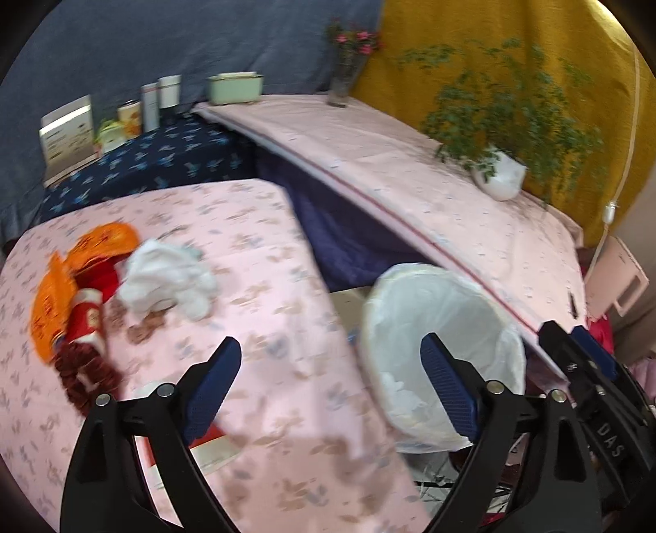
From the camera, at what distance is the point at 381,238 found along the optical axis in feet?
2.108

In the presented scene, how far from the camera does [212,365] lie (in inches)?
3.30

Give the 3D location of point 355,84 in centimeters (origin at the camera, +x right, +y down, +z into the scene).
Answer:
(12.8, -87.6, 98.7)

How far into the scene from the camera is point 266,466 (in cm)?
16.3

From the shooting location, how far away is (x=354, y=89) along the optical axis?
101.1 cm

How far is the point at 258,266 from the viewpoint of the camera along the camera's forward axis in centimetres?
31.2

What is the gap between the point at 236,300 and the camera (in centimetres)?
27.4

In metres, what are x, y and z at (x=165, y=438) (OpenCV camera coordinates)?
(-0.045, 0.048, 0.046)

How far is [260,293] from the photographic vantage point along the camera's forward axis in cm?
28.7

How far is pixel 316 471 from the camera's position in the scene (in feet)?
0.552

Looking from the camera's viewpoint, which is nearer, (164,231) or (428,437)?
(428,437)

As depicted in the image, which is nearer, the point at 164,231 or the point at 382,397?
the point at 382,397

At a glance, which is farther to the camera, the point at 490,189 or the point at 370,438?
the point at 490,189

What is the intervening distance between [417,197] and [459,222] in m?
0.095

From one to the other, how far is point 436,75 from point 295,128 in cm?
63.5

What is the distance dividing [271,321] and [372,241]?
0.465m

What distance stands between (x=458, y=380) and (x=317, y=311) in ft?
0.713
